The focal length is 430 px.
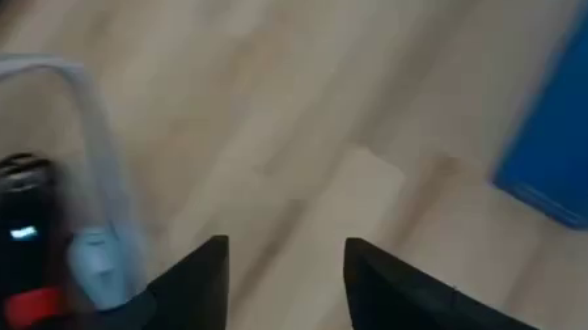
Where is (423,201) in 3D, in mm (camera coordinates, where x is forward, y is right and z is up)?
(282, 83, -24)

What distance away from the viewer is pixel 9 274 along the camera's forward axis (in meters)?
0.224

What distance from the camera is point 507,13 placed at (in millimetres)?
307

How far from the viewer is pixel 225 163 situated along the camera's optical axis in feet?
0.901

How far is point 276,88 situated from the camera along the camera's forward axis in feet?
0.936

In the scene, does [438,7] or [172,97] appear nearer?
[172,97]

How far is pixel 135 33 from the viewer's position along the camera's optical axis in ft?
0.925

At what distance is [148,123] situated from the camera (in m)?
0.274

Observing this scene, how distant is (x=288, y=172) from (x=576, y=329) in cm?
20.8

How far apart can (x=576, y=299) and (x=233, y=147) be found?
0.240 metres

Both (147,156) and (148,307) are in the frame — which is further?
(147,156)

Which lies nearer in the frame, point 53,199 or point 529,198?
point 53,199

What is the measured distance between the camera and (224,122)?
10.96 inches

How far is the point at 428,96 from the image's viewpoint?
293mm

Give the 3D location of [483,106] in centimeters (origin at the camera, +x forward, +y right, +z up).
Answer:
(29.5, 12.5, 3.8)

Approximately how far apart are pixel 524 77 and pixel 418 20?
0.264 feet

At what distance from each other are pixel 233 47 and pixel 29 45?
138mm
